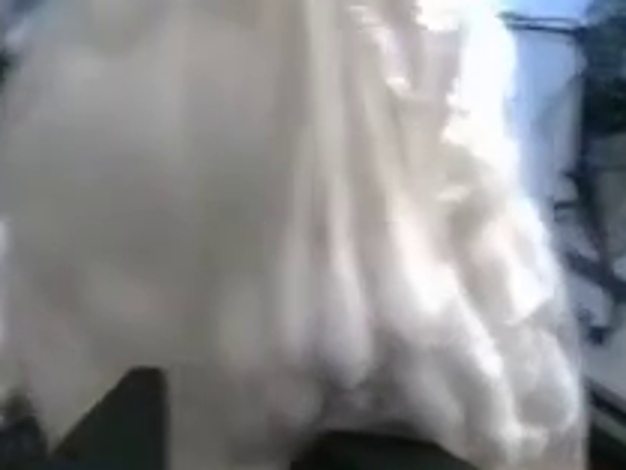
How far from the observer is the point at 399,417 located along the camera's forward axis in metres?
0.092

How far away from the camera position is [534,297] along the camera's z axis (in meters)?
0.101

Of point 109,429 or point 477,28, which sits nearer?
point 109,429

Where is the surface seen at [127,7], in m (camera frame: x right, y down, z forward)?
(-0.020, -0.025, 0.104)

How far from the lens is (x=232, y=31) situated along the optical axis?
9.9cm

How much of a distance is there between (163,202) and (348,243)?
21mm

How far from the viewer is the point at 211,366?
100mm

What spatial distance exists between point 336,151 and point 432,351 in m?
0.021

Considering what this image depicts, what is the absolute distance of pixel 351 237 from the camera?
0.313 feet

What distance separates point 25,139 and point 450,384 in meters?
0.055

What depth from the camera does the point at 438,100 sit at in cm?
10.1

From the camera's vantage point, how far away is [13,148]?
11.1cm

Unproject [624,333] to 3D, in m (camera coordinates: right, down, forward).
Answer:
(0.532, 0.174, 1.825)

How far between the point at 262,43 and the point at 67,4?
0.087ft

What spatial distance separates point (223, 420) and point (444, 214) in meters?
0.031

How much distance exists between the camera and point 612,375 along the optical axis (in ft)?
5.659

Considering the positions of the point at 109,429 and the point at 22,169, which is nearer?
the point at 109,429

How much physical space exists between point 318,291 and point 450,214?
0.016m

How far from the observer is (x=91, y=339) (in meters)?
0.109

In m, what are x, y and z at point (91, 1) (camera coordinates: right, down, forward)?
(-0.025, -0.026, 0.106)
